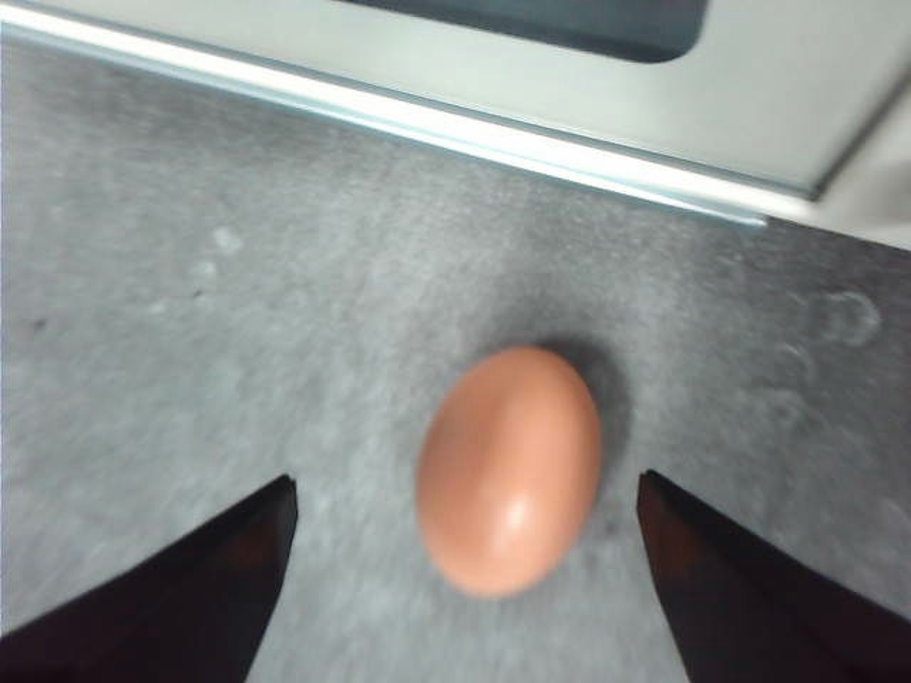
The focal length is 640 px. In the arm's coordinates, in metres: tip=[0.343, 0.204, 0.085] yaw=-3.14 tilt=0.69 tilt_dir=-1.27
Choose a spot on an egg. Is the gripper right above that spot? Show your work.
Egg: at (510, 468)
Where the gripper would land: (494, 498)
Error right in the picture ~ 0.004 m
Error up in the picture ~ 0.006 m
Picture right, in the arm's axes = (cos(yaw), sin(yaw)) = (cos(-3.14), sin(-3.14)) = (-1.000, -0.002)
Picture up, in the arm's axes = (-sin(yaw), cos(yaw)) = (0.002, -1.000)
Move = error right * picture right + error up * picture up = 0.004 * (-1.000, -0.002) + 0.006 * (0.002, -1.000) = (-0.004, -0.006) m
New position = tip + move = (0.343, 0.204) + (-0.004, -0.006) = (0.339, 0.198) m
Distance to move = sqrt((-0.004)**2 + (-0.006)**2) = 0.007 m
Lined up (within 0.02 m)? 0.007 < 0.02, so yes
